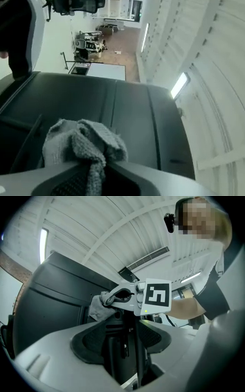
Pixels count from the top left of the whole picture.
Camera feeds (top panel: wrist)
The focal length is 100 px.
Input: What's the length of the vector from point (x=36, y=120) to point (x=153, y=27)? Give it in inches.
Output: 199.4in
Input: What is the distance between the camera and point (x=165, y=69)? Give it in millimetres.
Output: 3024mm
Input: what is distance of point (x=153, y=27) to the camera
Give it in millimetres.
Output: 3998mm
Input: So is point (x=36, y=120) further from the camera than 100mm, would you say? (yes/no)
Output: yes
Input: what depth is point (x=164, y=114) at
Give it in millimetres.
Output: 317mm
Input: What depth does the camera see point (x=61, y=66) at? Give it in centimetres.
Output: 247.1cm
